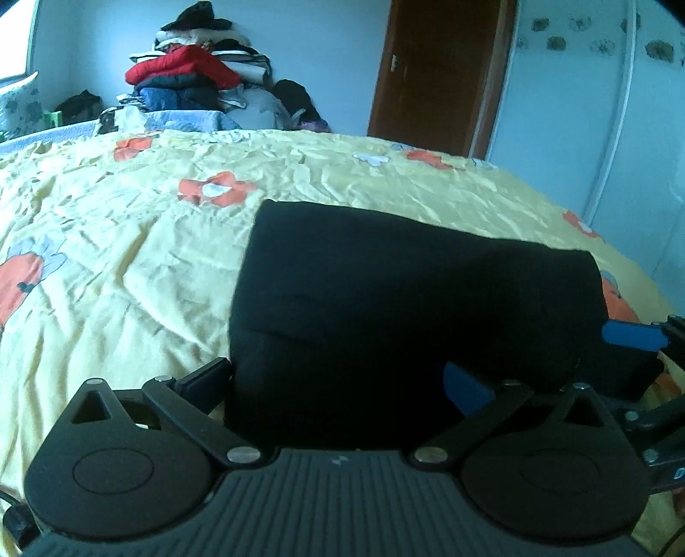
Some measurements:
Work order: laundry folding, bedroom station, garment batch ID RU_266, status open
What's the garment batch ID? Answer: RU_266
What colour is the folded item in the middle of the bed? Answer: Black
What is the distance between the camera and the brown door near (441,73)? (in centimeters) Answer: 203.8 cm
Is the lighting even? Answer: No, the window at the upper left is very bright while the dark fabric in the middle shows little detail.
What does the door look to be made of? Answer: Wood, by the look of it
